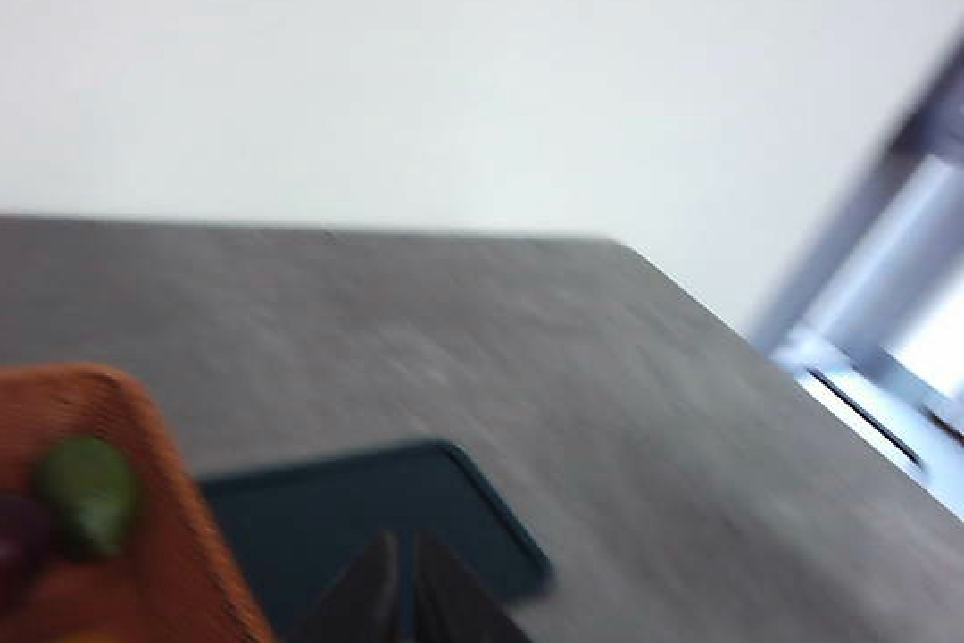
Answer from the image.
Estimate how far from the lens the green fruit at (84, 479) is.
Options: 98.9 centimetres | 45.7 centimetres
45.7 centimetres
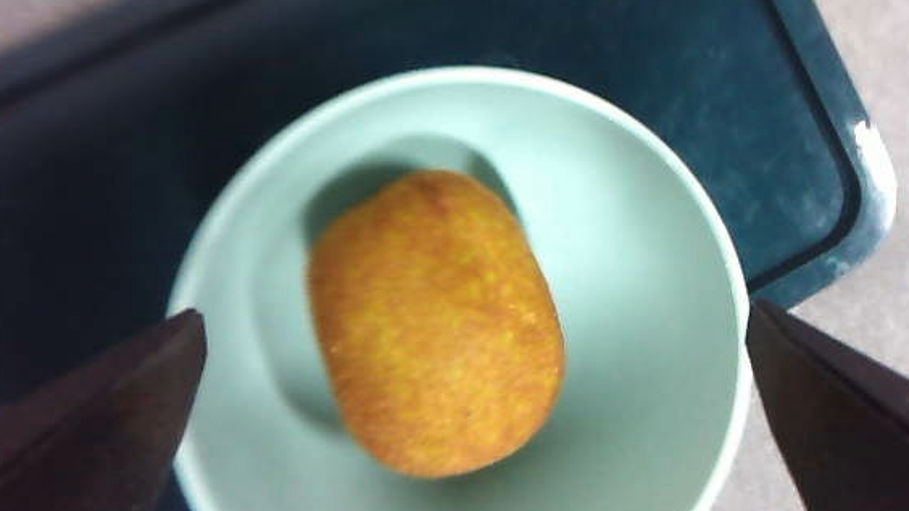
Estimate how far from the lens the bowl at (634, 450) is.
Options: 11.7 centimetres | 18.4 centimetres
18.4 centimetres
